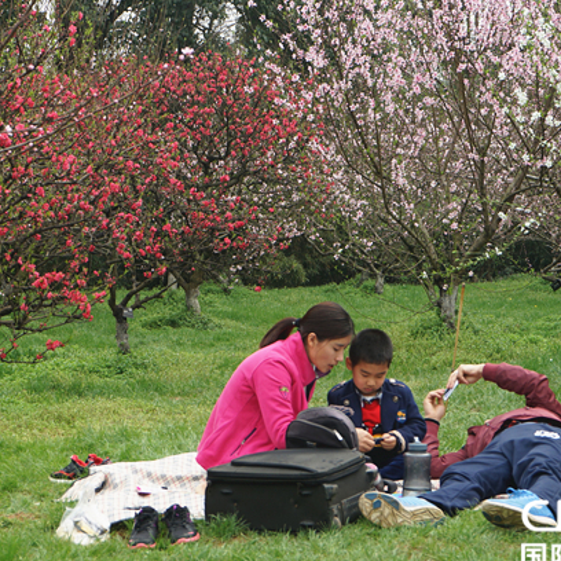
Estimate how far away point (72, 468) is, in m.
5.96
